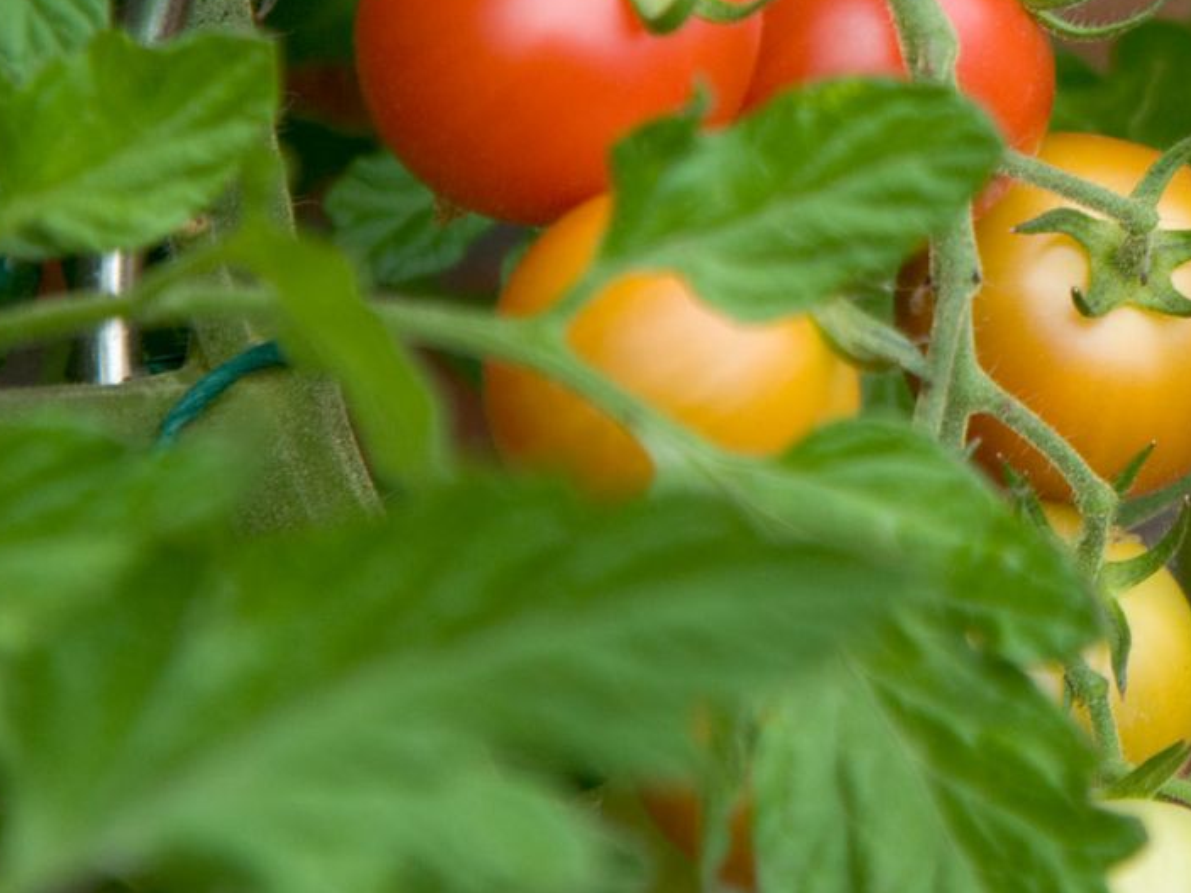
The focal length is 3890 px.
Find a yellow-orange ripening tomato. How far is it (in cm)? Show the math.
Location: (656, 366)
Edges: (490, 365), (856, 395)
Size in pixels = √((856 − 490)² + (395 − 365)²) = 367 px
True size ≈ 3.5 cm
Distance from the camera = focal length × true size / size in pixels = 3890 × 3.5 / 367 = 37.1 cm
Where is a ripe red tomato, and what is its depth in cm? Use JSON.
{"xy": [529, 29], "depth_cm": 39.0}
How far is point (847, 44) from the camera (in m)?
0.41
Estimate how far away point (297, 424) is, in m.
0.39
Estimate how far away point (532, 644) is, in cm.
27.9
